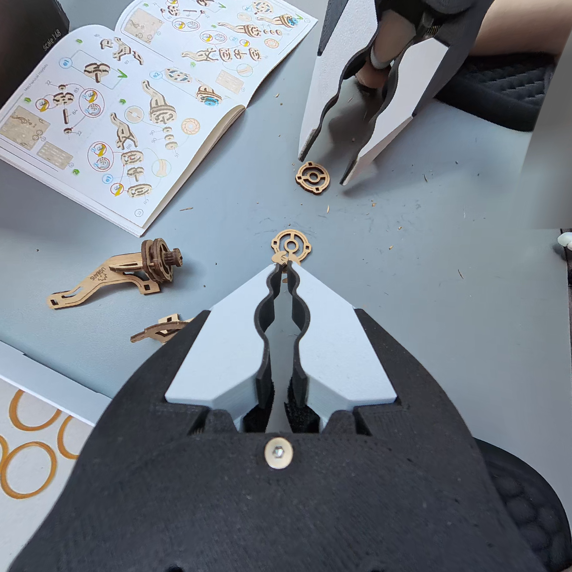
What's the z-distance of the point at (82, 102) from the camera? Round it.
19 cm
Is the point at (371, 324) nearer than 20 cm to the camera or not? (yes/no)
yes
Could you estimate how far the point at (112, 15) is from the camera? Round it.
23 cm
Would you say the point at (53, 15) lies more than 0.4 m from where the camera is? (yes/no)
no
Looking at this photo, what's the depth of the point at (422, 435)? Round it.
6 cm
